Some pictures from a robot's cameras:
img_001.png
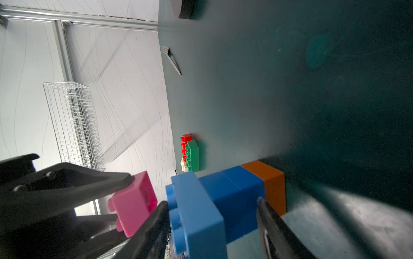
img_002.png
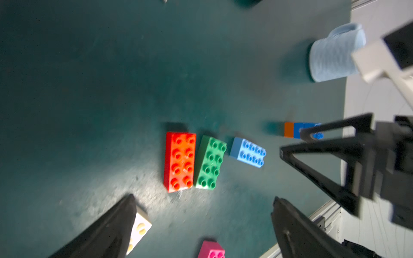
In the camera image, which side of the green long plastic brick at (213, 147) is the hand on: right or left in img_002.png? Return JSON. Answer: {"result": "left"}
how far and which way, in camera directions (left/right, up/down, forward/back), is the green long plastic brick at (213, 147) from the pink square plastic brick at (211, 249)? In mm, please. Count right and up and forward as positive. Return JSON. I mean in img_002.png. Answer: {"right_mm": 1, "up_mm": 136, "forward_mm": -13}
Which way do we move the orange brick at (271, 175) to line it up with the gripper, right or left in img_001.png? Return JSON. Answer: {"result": "left"}
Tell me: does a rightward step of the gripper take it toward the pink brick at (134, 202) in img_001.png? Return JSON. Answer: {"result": false}
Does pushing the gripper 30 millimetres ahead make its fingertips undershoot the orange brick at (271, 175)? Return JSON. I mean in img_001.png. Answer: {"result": false}
